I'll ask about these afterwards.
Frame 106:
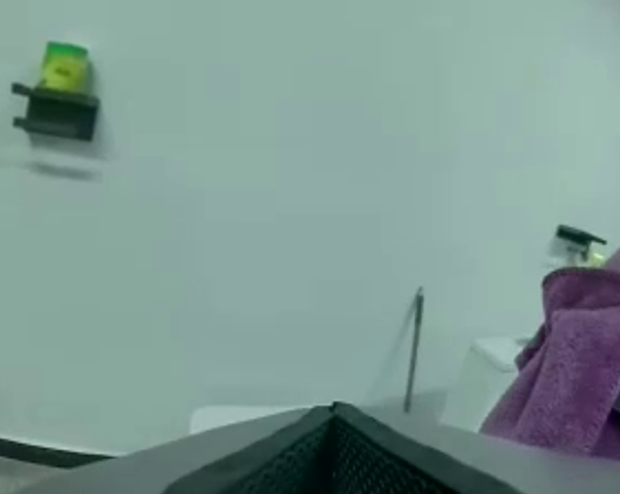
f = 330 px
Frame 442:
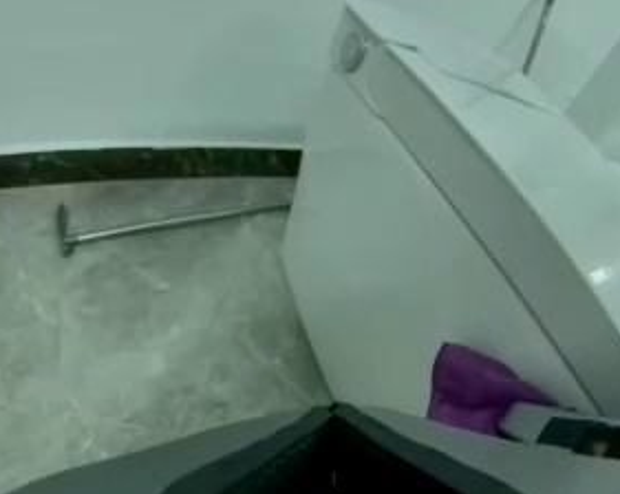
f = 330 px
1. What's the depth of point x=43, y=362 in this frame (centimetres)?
45.0 centimetres.
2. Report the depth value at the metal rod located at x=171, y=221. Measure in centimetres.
68.6 centimetres.
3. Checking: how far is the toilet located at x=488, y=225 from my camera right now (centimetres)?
24.9 centimetres.
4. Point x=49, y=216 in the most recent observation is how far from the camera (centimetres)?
60.7 centimetres.
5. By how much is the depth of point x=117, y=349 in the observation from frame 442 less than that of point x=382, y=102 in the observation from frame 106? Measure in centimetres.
31.9 centimetres.
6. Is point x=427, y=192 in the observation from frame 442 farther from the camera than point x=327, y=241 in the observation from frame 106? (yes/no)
No.
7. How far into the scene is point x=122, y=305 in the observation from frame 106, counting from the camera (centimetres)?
79.2 centimetres.
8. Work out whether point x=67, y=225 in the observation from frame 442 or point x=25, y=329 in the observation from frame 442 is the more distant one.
Point x=67, y=225 in the observation from frame 442.
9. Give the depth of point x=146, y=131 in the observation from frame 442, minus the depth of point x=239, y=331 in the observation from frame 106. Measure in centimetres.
-24.3 centimetres.
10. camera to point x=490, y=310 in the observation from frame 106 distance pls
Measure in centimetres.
117.3 centimetres.
